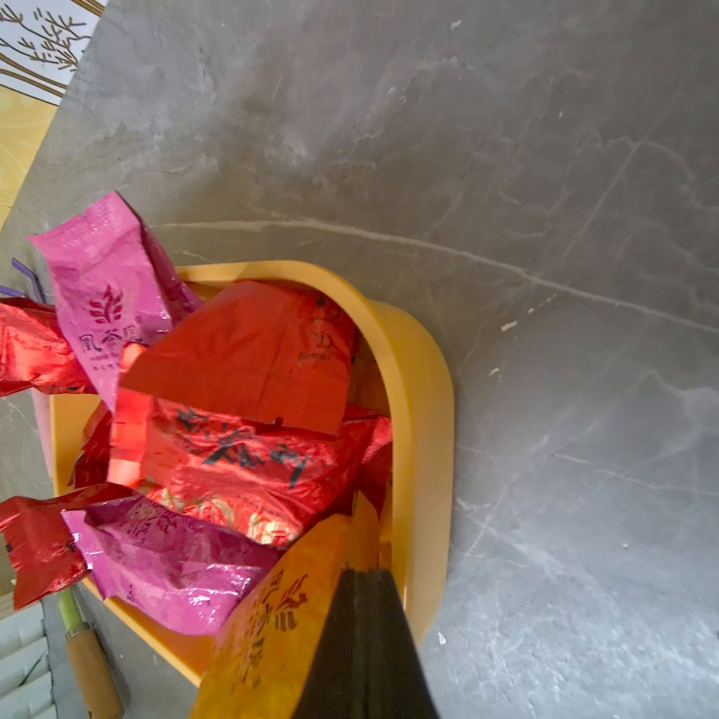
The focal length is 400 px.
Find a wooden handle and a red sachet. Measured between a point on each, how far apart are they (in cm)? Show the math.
Wooden handle: at (88, 660), depth ≈ 36.4 cm
Red sachet: at (24, 355), depth ≈ 20.4 cm
Gap in the image plane ≈ 26.5 cm
Depth gap = 36.4 − 20.4 = 16.0 cm
Straight-line distance = √(gap in the image plane² + depth gap²) = √(26.5² + 16.0²) = 31.0 cm
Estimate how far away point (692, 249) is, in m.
0.125
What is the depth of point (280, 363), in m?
0.111
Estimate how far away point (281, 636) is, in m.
0.085
